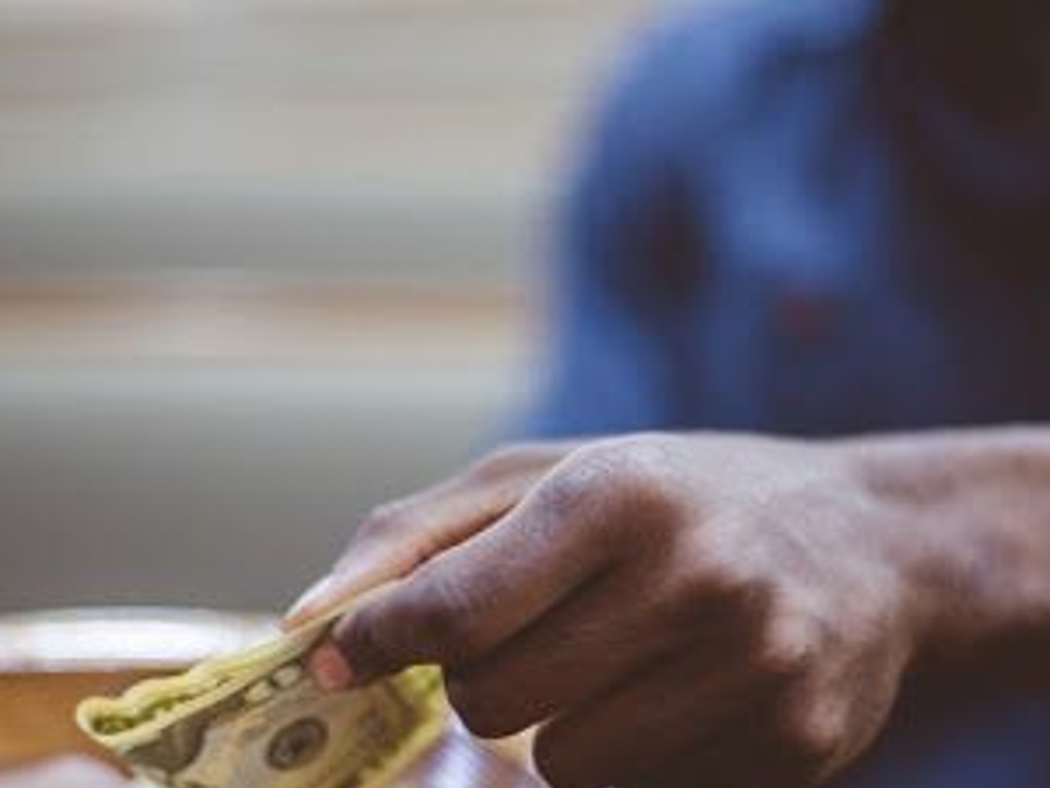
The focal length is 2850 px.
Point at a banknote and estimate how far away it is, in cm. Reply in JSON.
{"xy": [267, 737], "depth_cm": 65.3}
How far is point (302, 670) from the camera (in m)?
0.629
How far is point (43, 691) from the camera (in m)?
0.752
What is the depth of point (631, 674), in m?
0.624
